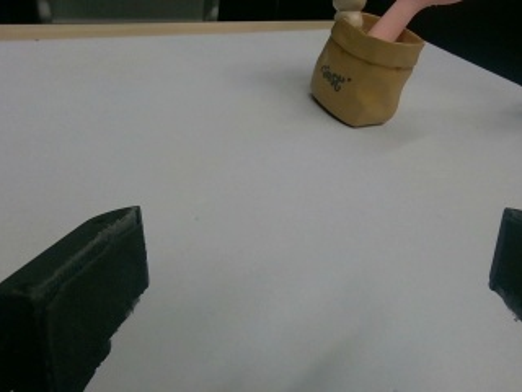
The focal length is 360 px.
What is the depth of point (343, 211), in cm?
22.9
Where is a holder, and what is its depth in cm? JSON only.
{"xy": [364, 74], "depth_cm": 28.5}
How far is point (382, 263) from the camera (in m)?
0.202
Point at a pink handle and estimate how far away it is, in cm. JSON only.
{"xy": [393, 18], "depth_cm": 29.5}
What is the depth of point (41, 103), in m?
0.239
